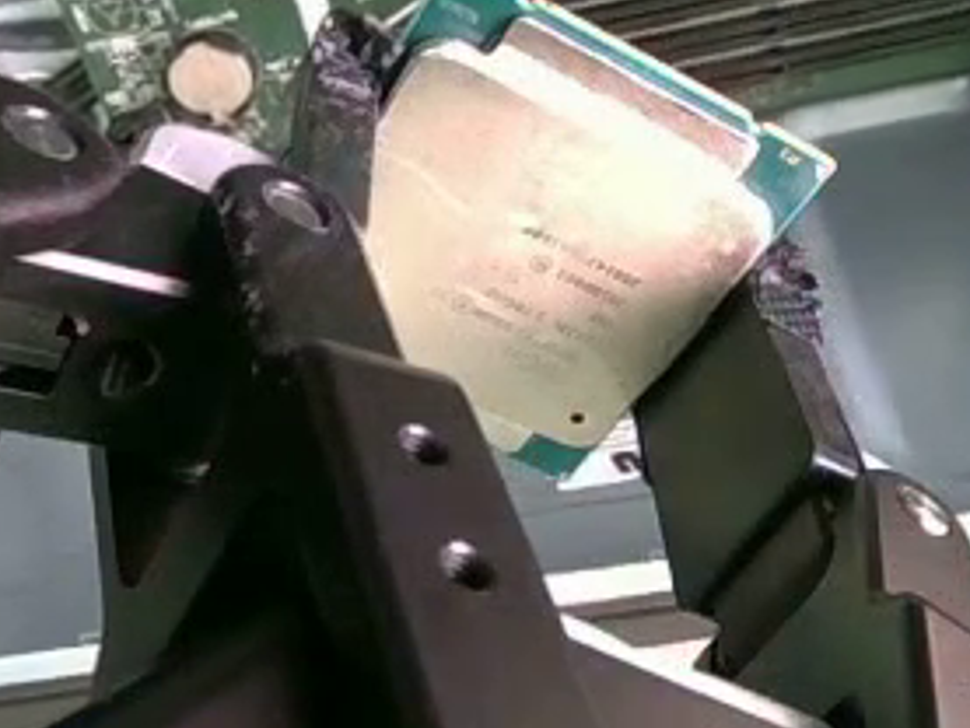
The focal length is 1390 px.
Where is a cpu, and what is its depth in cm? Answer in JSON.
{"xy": [558, 250], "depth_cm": 14.6}
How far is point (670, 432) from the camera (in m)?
0.148
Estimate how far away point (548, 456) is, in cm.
16.1
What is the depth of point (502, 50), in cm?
14.2
